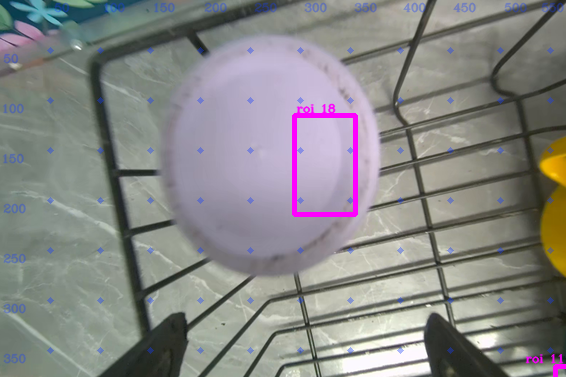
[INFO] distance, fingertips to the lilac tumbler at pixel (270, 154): 6.8 cm
